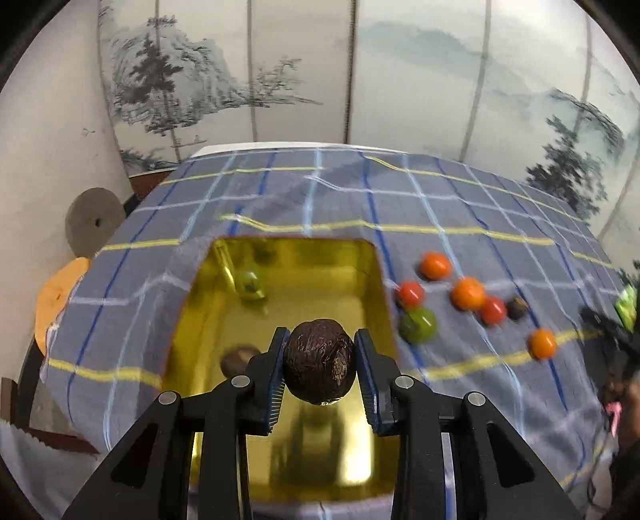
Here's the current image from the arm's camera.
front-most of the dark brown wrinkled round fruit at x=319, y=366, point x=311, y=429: the dark brown wrinkled round fruit at x=319, y=366
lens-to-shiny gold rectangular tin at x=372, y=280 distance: 24.4 cm
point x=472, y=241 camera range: 33.5 cm
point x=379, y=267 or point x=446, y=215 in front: point x=379, y=267
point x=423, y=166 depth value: 51.5 cm
